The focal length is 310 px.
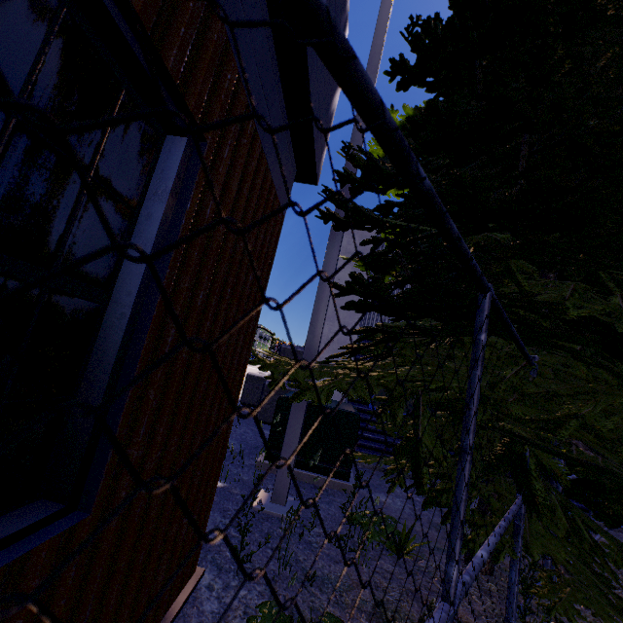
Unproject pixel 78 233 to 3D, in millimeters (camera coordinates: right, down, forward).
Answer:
(-736, -247, 983)

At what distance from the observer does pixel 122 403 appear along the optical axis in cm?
115

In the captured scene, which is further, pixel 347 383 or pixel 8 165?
pixel 347 383

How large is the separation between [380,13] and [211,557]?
7290 millimetres

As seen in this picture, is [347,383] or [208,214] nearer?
[208,214]

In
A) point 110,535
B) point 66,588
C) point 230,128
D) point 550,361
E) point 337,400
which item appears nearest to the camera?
point 66,588

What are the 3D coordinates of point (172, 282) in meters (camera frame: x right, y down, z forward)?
(-0.58, -0.12, 1.29)

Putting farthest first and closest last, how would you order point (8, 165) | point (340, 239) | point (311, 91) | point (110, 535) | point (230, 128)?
point (340, 239)
point (311, 91)
point (230, 128)
point (110, 535)
point (8, 165)

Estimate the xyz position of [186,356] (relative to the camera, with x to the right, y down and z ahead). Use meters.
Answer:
(-0.62, 0.22, 1.54)

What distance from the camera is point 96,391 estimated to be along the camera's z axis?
111 cm

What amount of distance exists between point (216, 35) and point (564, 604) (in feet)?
11.8

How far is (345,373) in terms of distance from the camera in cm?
343

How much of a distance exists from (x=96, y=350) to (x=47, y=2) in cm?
99

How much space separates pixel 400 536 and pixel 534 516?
128 centimetres

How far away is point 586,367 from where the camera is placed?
80.2 inches

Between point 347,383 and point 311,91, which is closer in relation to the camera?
point 311,91

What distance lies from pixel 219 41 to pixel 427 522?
5.17 meters

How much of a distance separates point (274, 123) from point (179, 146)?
3.53ft

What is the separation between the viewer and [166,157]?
1276 mm

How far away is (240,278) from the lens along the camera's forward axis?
2.07 m

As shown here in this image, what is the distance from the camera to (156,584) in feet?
5.65

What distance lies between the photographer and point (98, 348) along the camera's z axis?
1.14 metres

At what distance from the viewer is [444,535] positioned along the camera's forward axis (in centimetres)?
381
